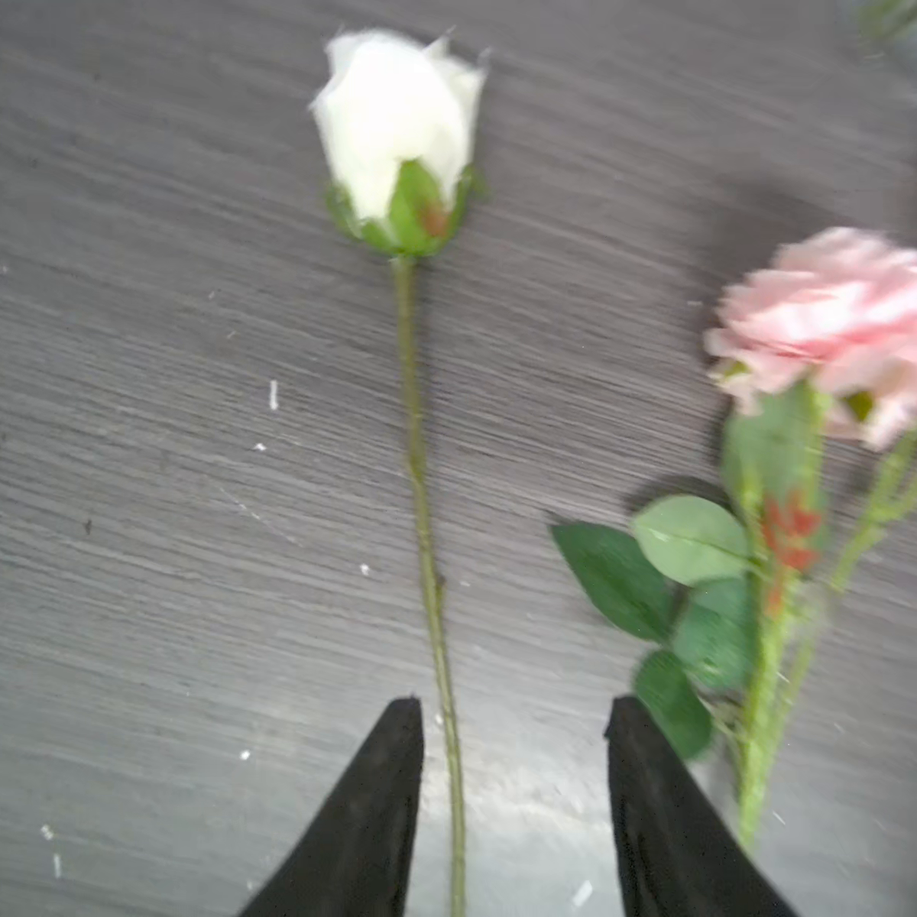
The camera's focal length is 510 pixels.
* **TCP vertical move in camera frame for the white rose at (x=396, y=100):** Up.
* **in-plane offset from the gripper's centerline to the peach rose at (x=850, y=316):** Right by 3.9 inches; up by 2.0 inches.
* **fingertip-to-green leaf at (x=662, y=685) distance:** 4.3 inches.
* **end effector to the white rose at (x=396, y=100) axial:** 4.8 inches.
* **the white rose at (x=396, y=100) L/R of the jaws:** Left.
* **depth reading for the peach rose at (x=850, y=316):** 5.8 inches.
